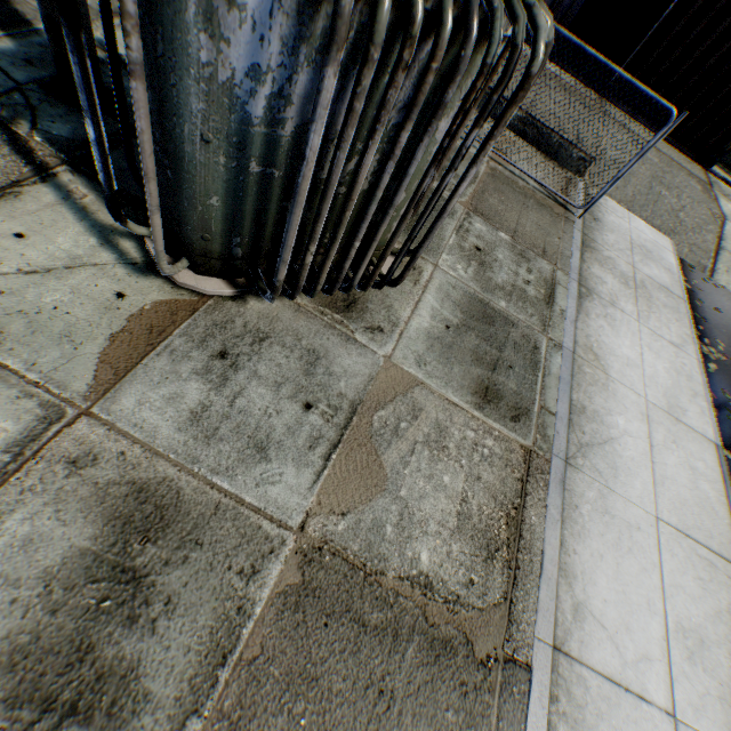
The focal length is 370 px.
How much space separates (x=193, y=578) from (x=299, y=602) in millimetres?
772

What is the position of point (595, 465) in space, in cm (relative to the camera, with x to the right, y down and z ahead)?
(281, 122, 446)

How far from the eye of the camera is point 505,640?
121 inches

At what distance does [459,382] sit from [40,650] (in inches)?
158

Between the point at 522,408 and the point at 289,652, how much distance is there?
3.47m

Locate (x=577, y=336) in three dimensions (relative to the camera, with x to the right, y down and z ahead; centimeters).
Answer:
(330, -45, 570)

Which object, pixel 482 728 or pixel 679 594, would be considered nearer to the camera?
pixel 482 728

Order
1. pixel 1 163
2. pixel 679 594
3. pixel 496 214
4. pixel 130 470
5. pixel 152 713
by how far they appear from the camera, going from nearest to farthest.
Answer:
1. pixel 152 713
2. pixel 130 470
3. pixel 1 163
4. pixel 679 594
5. pixel 496 214

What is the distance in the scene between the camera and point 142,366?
311 cm

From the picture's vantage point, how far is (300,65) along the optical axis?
2.27 m

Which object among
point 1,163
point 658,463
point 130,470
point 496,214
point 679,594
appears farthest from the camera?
point 496,214

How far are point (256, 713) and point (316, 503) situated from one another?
4.34 ft

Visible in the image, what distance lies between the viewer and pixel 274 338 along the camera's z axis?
3.71 m

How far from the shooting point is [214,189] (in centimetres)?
278

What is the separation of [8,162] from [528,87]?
4754mm

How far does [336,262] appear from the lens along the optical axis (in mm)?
4121

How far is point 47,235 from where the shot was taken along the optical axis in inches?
133

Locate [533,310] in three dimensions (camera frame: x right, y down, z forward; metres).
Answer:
(2.59, -0.85, 5.63)

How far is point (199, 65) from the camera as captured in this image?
2115mm

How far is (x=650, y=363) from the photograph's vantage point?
239 inches

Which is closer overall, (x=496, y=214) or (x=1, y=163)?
(x=1, y=163)

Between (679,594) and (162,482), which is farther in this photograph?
(679,594)

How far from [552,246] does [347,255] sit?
17.6 feet
